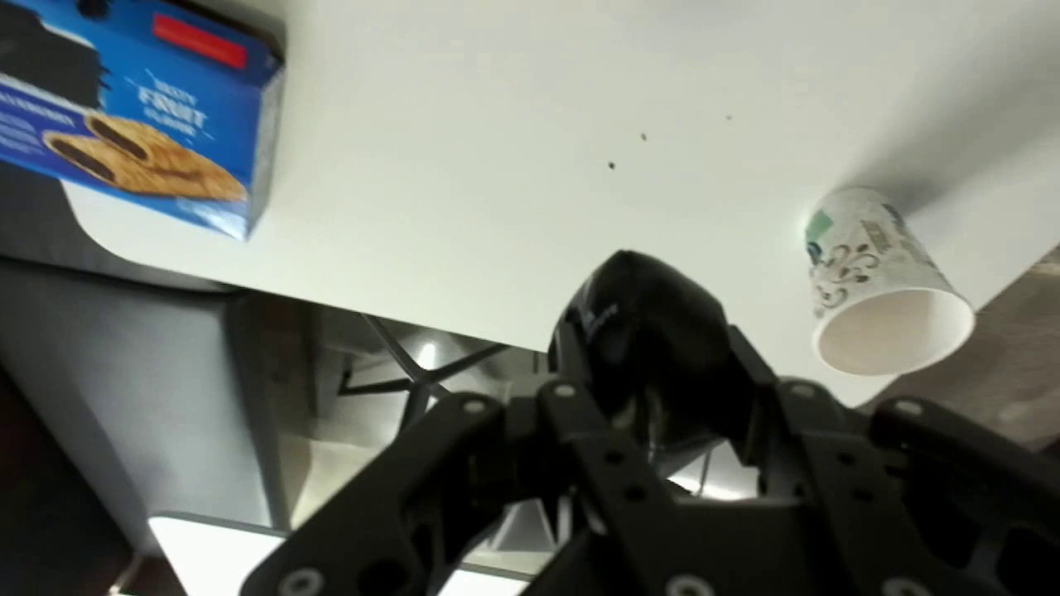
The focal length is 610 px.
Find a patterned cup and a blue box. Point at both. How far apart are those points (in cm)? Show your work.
Patterned cup: pixel (866, 261), depth ~ 37.7 cm
Blue box: pixel (162, 119), depth ~ 37.4 cm
Offset in the image plane ~ 44.3 cm
Depth offset = 37.7 - 37.4 = 0.3 cm
Straight-line distance = sqrt(offset in the image plane**2 + depth offset**2) = sqrt(44.3**2 + 0.3**2) = 44.3 cm
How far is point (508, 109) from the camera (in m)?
0.414
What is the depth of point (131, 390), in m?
1.097
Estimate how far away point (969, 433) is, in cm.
11.1
